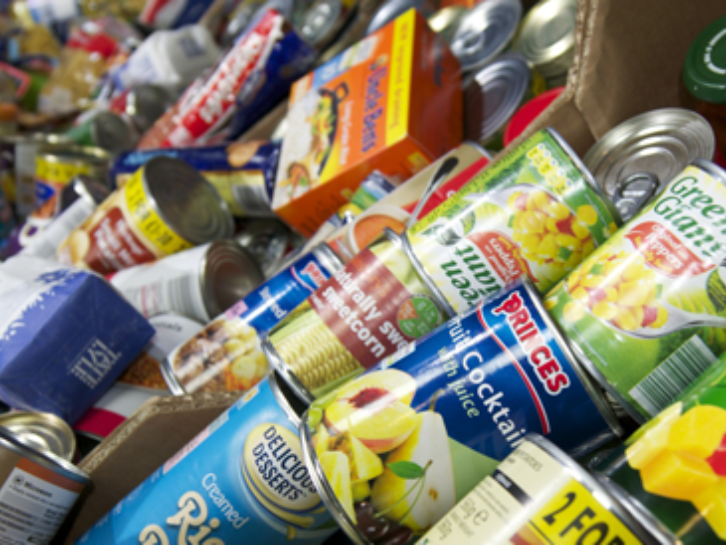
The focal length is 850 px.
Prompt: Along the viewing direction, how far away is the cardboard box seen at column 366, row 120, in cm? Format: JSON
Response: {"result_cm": 53.7}

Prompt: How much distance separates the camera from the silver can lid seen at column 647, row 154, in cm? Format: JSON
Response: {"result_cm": 41.5}

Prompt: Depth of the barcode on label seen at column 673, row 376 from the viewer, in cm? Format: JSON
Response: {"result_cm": 30.3}

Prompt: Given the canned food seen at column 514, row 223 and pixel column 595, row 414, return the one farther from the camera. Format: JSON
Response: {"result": "canned food seen at column 514, row 223"}

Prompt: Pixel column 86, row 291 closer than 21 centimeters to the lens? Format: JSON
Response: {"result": false}

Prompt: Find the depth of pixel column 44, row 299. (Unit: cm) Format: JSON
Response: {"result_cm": 45.0}

